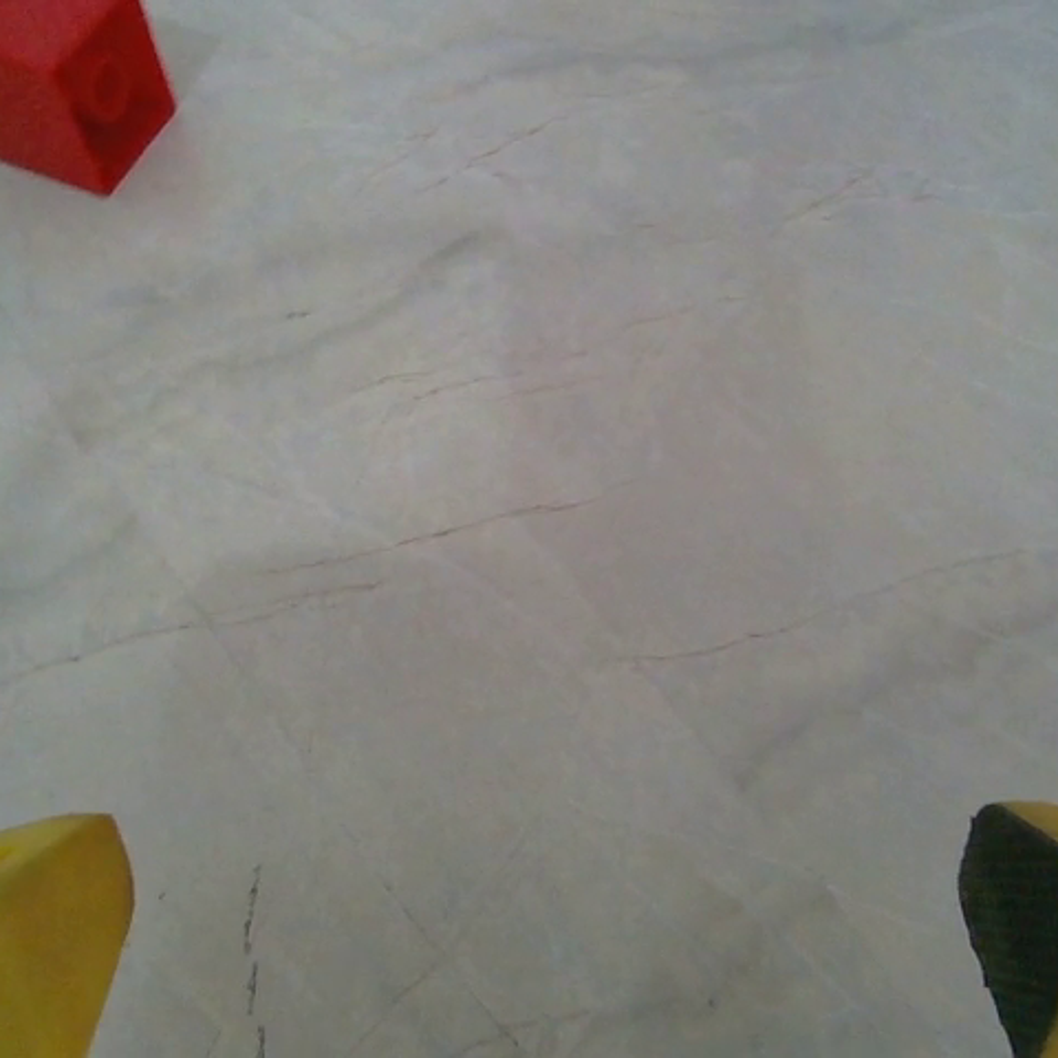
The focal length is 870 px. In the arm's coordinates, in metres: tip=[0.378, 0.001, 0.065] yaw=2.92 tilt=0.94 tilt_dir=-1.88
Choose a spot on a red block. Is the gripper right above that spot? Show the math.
Red block: at (27, 84)
Spot straight below the gripper: (514, 897)
Offset right in the picture: about -0.098 m
Offset up in the picture: about 0.144 m
Picture right, in the arm's axes = (cos(yaw), sin(yaw)) = (cos(2.92), sin(2.92)) = (-0.976, 0.220)
Picture up, in the arm's axes = (-sin(yaw), cos(yaw)) = (-0.220, -0.976)
Move = offset right * picture right + offset up * picture up = -0.098 * (-0.976, 0.220) + 0.144 * (-0.220, -0.976) = (0.064, -0.162) m
New position = tip + move = (0.378, 0.001) + (0.064, -0.162) = (0.442, -0.161) m
Distance to move = sqrt(0.064^2 + (-0.162)^2) = 0.174 m
Lined up (within 0.02 m)? 0.174 >= 0.02, so no
